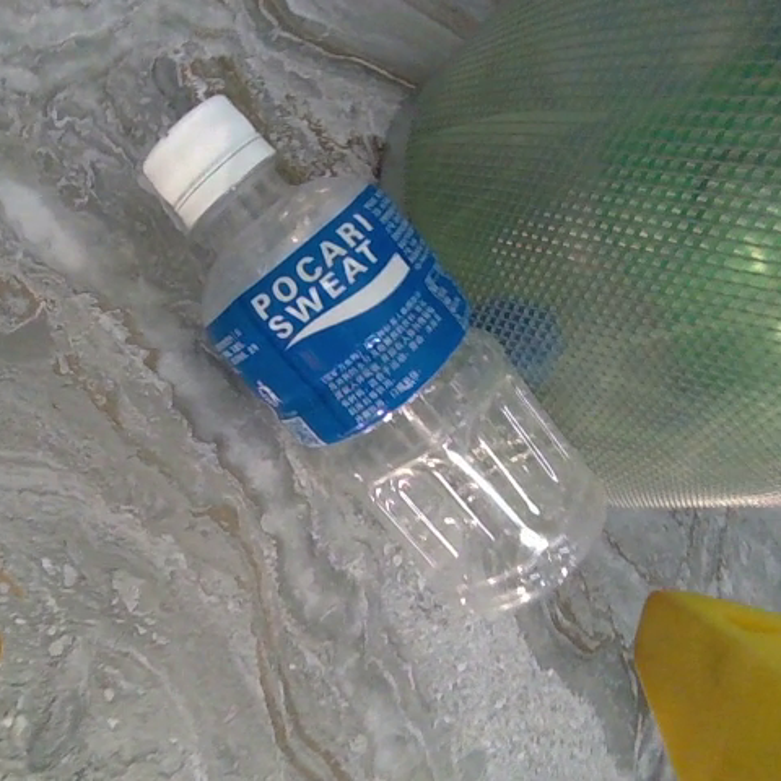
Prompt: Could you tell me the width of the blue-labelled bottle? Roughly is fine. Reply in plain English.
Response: About 0.06 meters.

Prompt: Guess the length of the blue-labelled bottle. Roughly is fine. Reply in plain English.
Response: About 0.16 meters.

